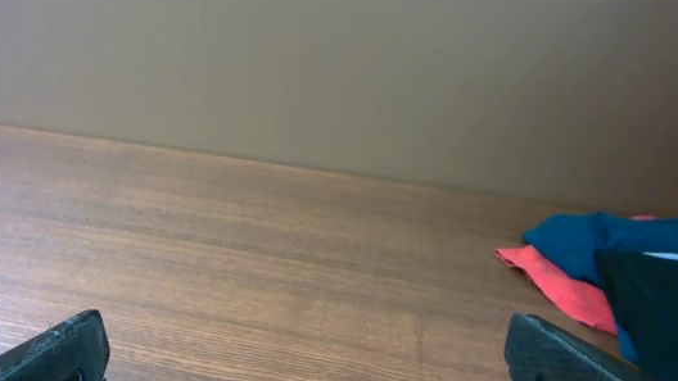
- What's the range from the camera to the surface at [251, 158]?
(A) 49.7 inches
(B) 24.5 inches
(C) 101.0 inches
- (B)
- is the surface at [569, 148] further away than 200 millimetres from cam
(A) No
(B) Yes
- (B)
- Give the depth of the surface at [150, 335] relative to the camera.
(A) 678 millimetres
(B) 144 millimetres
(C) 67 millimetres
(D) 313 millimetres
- (D)
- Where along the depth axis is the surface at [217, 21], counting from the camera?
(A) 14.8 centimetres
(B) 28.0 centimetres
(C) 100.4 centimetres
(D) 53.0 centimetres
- (D)
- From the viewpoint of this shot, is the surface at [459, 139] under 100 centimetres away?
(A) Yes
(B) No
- (A)
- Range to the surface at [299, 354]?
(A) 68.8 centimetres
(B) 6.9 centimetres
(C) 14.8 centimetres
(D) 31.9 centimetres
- (D)
